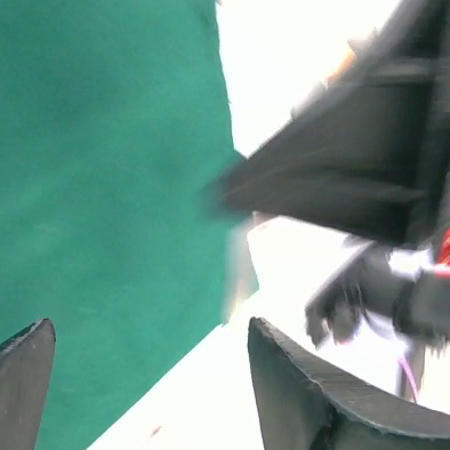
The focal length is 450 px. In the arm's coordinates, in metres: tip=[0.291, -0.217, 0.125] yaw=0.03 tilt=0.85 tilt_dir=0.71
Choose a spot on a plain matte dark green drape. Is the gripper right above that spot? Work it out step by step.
Plain matte dark green drape: at (71, 86)
Going straight down, the gripper lands at: (10, 239)
Offset right in the image: about 0.040 m
Offset up in the image: about 0.074 m
Image right, in the arm's axes = (cos(yaw), sin(yaw)) = (cos(0.03), sin(0.03)) = (1.000, 0.030)
Image up, in the arm's axes = (-sin(yaw), cos(yaw)) = (-0.030, 1.000)
Move = offset right * image right + offset up * image up = 0.040 * (1.000, 0.030) + 0.074 * (-0.030, 1.000) = (0.038, 0.075) m
New position = tip + move = (0.291, -0.217) + (0.038, 0.075) = (0.329, -0.142) m
Length of the move = sqrt(0.038^2 + 0.075^2) = 0.084 m
Lined up (within 0.02 m)? 0.084 >= 0.02, so no
